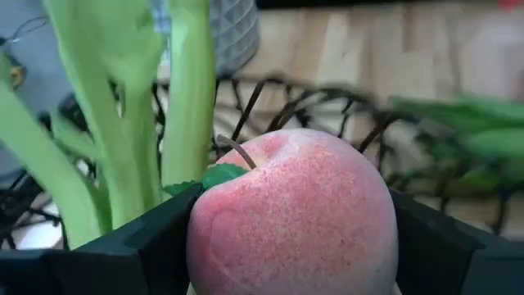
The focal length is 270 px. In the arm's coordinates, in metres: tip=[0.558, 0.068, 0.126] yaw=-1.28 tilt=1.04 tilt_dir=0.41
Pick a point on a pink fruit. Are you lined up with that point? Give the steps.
Pink fruit: at (291, 216)
Where the gripper would land if it went straight down: (288, 196)
Error right in the image: about 0.004 m
Error up in the image: about -0.023 m
Image right, in the arm's axes = (cos(yaw), sin(yaw)) = (cos(-1.28), sin(-1.28)) = (0.287, -0.958)
Image up, in the arm's axes = (-sin(yaw), cos(yaw)) = (0.958, 0.287)
Move = error right * image right + error up * image up = 0.004 * (0.287, -0.958) + (-0.023) * (0.958, 0.287) = (-0.021, -0.010) m
New position = tip + move = (0.558, 0.068) + (-0.021, -0.010) = (0.537, 0.058) m
Length of the move = sqrt((-0.021)^2 + (-0.010)^2) = 0.023 m
Lined up (within 0.02 m)? 0.023 >= 0.02, so no
